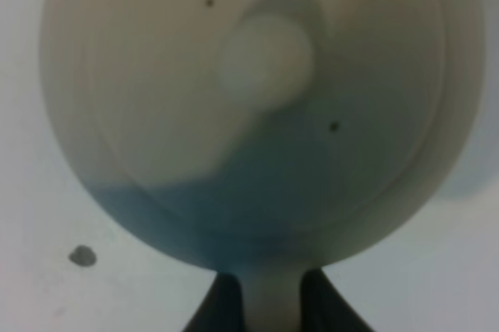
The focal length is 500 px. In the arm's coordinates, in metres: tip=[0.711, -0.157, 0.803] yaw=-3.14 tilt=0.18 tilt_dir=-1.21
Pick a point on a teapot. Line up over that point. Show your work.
Teapot: at (260, 104)
Going straight down, the gripper lands at: (256, 225)
Error right in the image ≈ 0.000 m
Error up in the image ≈ 0.038 m
Image right, in the arm's axes = (cos(yaw), sin(yaw)) = (cos(-3.14), sin(-3.14)) = (-1.000, -0.002)
Image up, in the arm's axes = (-sin(yaw), cos(yaw)) = (0.002, -1.000)
Move = error right × image right + error up × image up = 0.000 × (-1.000, -0.002) + 0.038 × (0.002, -1.000) = (0.000, -0.038) m
New position = tip + move = (0.711, -0.157) + (0.000, -0.038) = (0.711, -0.195) m
Length of the move = √(0.000² + (-0.038)²) = 0.038 m
Lined up to begin with (within 0.02 m)? 0.038 ≥ 0.02, so no
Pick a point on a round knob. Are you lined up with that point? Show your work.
Round knob: at (266, 62)
Going straight down, the gripper lands at: (256, 225)
Error right in the image ≈ 0.002 m
Error up in the image ≈ 0.049 m
Image right, in the arm's axes = (cos(yaw), sin(yaw)) = (cos(-3.14), sin(-3.14)) = (-1.000, -0.002)
Image up, in the arm's axes = (-sin(yaw), cos(yaw)) = (0.002, -1.000)
Move = error right × image right + error up × image up = 0.002 × (-1.000, -0.002) + 0.049 × (0.002, -1.000) = (-0.002, -0.049) m
New position = tip + move = (0.711, -0.157) + (-0.002, -0.049) = (0.709, -0.206) m
Length of the move = √((-0.002)² + (-0.049)²) = 0.049 m
Lined up (within 0.02 m)? 0.049 ≥ 0.02, so no
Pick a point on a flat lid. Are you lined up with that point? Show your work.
Flat lid: at (161, 54)
Going straight down, the gripper lands at: (256, 225)
Error right in the image ≈ -0.028 m
Error up in the image ≈ 0.051 m
Image right, in the arm's axes = (cos(yaw), sin(yaw)) = (cos(-3.14), sin(-3.14)) = (-1.000, -0.002)
Image up, in the arm's axes = (-sin(yaw), cos(yaw)) = (0.002, -1.000)
Move = error right × image right + error up × image up = -0.028 × (-1.000, -0.002) + 0.051 × (0.002, -1.000) = (0.028, -0.051) m
New position = tip + move = (0.711, -0.157) + (0.028, -0.051) = (0.739, -0.208) m
Length of the move = √(0.028² + (-0.051)²) = 0.058 m
Lined up (within 0.02 m)? 0.058 ≥ 0.02, so no
